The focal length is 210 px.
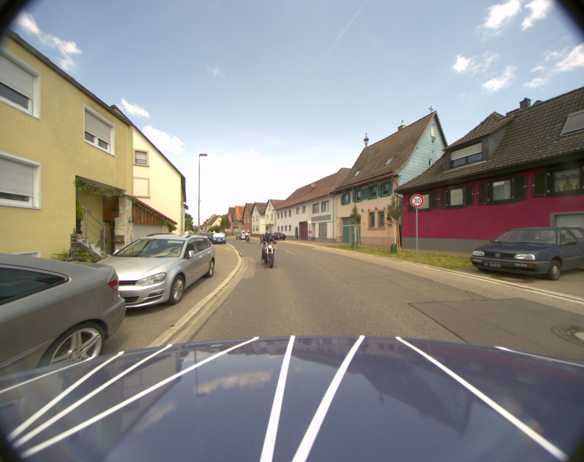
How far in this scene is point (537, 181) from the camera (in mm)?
9391

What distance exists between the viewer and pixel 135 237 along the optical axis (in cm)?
1171

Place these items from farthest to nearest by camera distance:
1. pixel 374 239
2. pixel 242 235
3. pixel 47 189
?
pixel 242 235, pixel 374 239, pixel 47 189

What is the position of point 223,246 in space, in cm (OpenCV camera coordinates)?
(-785, 153, 2313)

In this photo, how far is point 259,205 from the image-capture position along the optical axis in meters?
56.4

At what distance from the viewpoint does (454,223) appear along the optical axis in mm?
12598

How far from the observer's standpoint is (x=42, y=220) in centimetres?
635

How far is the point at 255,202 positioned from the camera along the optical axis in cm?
5728

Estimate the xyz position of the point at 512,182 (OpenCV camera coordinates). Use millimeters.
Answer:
(10822, -2474, 10095)

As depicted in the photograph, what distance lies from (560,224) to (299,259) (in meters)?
11.9

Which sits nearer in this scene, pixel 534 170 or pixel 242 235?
pixel 534 170

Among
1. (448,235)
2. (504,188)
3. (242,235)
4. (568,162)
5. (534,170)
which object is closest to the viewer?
(568,162)

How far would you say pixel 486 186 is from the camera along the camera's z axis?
36.4 feet

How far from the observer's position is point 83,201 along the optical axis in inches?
366

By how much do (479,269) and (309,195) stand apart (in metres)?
27.4

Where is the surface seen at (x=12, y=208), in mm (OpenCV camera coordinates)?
(-7832, -680, 5719)

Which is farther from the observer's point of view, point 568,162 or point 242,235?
point 242,235

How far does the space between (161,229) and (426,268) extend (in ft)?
52.3

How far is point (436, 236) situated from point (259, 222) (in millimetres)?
45955

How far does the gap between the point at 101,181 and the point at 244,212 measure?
60313mm

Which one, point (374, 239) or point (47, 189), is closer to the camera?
point (47, 189)

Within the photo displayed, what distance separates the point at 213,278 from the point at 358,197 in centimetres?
1788

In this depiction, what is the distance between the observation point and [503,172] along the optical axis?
9990mm
